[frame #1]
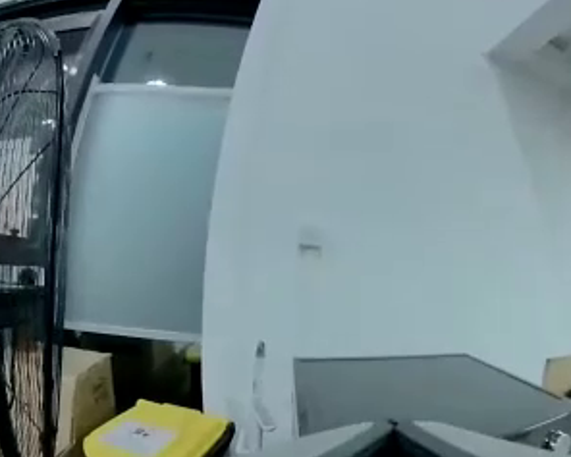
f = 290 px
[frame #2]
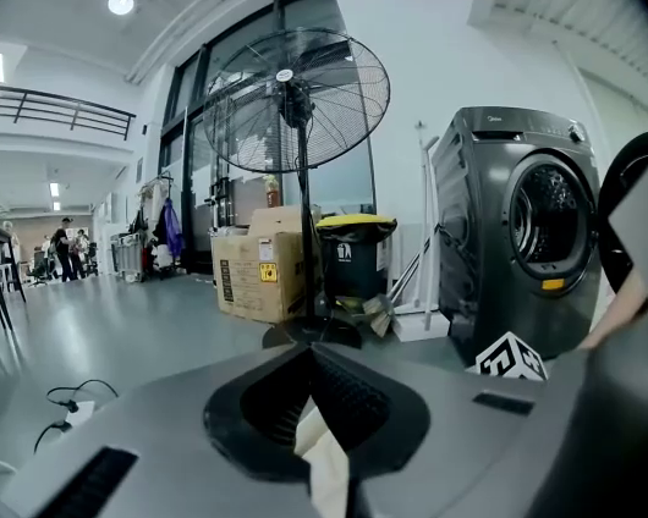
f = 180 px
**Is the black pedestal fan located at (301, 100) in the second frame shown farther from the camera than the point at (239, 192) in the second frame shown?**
no

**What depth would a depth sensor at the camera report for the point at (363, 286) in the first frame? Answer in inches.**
around 43.8 in

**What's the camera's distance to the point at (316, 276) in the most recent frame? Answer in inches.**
around 51.9 in

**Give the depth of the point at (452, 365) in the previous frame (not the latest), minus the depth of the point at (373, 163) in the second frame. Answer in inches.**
-19.1 in

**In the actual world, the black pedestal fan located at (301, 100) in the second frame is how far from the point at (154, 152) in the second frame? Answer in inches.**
around 154.4 in

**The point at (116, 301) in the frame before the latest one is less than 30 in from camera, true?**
no

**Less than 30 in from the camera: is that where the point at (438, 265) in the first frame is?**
no

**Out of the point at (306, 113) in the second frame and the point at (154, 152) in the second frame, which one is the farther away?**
the point at (154, 152) in the second frame

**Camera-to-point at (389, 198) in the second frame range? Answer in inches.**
around 47.4 in

